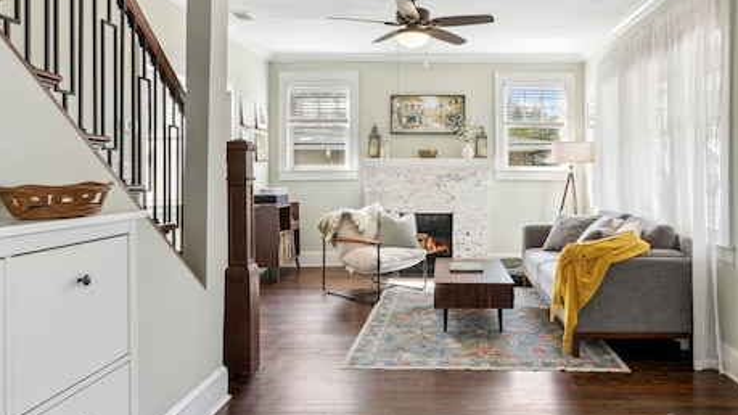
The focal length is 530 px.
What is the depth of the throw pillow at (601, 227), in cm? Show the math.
Opposite edges: (580, 235), (624, 222)
Actual span ~ 37.9 cm
Span in the image = sqrt((624 - 580)**2 + (235 - 222)**2) = 46 px
Distance = focal length * actual span / span in the image = 530 * 37.9 / 46 = 436.7 cm
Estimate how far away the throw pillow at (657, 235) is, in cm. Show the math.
Opposite edges: (641, 235), (677, 235)
Actual span ~ 25.9 cm
Span in the image = 677 - 641 = 36 px
Distance = focal length * actual span / span in the image = 530 * 25.9 / 36 = 381.3 cm
